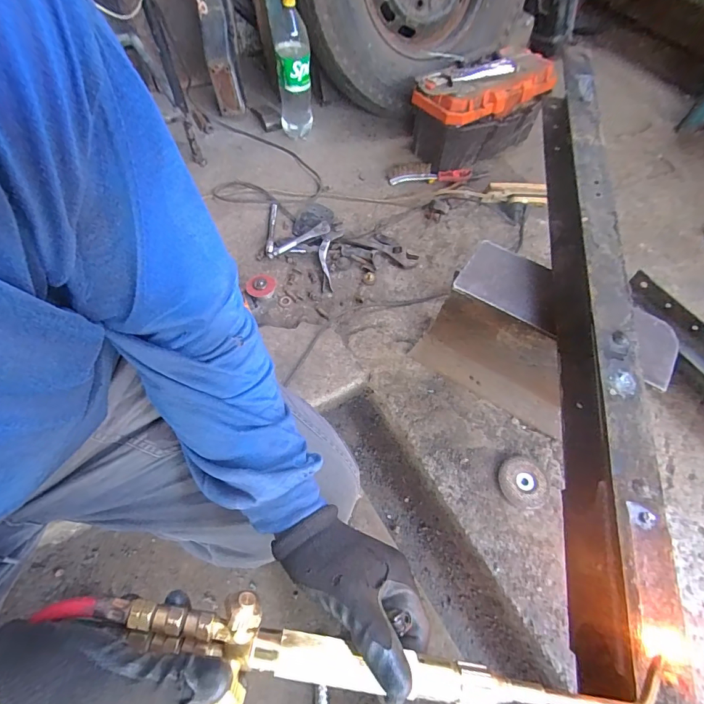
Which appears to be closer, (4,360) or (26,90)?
(26,90)

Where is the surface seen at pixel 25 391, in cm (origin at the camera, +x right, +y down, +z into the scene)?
(-21.3, 2.6, 24.7)

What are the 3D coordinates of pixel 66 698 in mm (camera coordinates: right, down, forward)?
(-162, 197, 211)

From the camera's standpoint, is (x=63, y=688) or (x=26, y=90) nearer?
(x=26, y=90)

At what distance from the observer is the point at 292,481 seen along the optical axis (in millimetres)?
323

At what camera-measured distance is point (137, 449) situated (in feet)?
1.196

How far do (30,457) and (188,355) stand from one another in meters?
0.134

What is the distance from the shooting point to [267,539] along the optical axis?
1.351 ft

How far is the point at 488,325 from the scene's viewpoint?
0.716m

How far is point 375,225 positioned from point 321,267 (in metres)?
0.224

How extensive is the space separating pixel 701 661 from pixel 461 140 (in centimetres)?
121.6

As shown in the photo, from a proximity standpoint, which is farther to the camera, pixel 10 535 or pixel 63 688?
pixel 10 535

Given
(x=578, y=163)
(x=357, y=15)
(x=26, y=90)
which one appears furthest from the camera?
(x=357, y=15)

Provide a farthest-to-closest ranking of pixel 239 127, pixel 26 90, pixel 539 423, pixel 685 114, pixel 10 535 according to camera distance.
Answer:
pixel 685 114
pixel 239 127
pixel 539 423
pixel 10 535
pixel 26 90

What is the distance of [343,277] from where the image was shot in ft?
3.117

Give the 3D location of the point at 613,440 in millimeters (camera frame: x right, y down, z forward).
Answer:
(273, 93, 409)

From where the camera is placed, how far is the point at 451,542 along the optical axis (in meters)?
0.748

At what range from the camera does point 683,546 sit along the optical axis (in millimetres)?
670

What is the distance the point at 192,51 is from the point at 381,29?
1.964ft

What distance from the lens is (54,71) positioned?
167mm

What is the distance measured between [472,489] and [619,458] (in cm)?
32.9

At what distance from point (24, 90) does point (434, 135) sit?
118.9cm

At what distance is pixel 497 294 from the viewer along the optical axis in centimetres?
60.5
